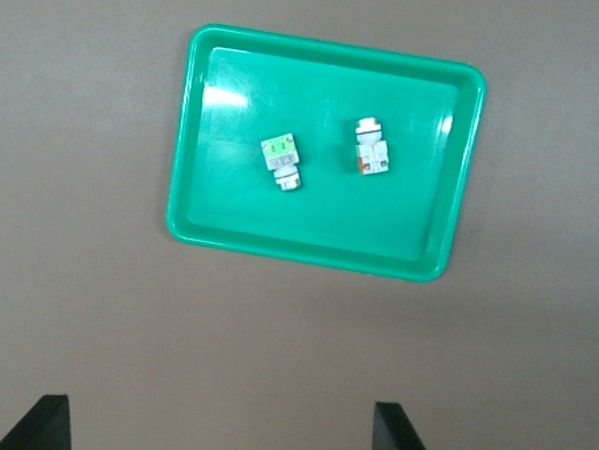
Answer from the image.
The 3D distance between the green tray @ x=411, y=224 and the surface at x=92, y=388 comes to 46.4 centimetres.
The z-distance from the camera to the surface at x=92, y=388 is 65.7 centimetres.
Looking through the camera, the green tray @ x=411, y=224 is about 64.2 centimetres away.
